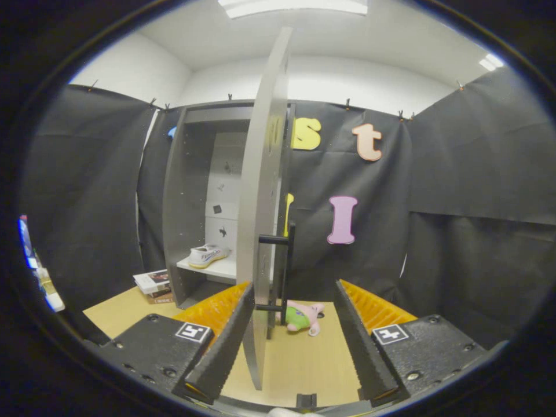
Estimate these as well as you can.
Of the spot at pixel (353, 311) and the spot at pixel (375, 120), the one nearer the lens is the spot at pixel (353, 311).
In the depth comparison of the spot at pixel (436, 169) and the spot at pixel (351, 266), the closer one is the spot at pixel (436, 169).
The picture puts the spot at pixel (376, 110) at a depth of 95.1cm.
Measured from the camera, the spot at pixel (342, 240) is 100.9cm away.
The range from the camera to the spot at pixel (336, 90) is 101.1cm.
